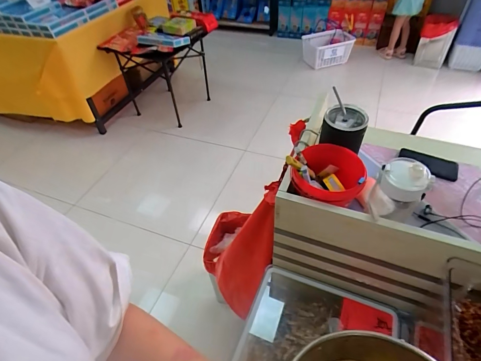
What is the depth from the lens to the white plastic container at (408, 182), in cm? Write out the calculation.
Edge pixels: (378, 179), (432, 179)
Actual span across the view ≈ 8.8 cm
Apparent span = 432 - 378 = 54 px
Focal length ≈ 300 px
Depth = focal length · actual span / apparent span = 300 · 8.8 / 54 = 48.9 cm
